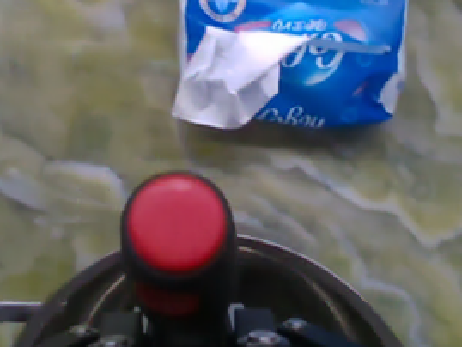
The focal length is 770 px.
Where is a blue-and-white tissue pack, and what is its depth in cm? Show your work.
Location: (292, 23)
Edge pixels: (179, 40), (402, 50)
Size in pixels = √((402 - 179)² + (50 - 40)²) = 223 px
Physical size ≈ 14.1 cm
Depth = focal length · physical size / size in pixels = 770 · 14.1 / 223 = 48.7 cm
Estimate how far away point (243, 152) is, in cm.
53.8
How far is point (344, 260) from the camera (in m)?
0.535
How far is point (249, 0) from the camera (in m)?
0.501
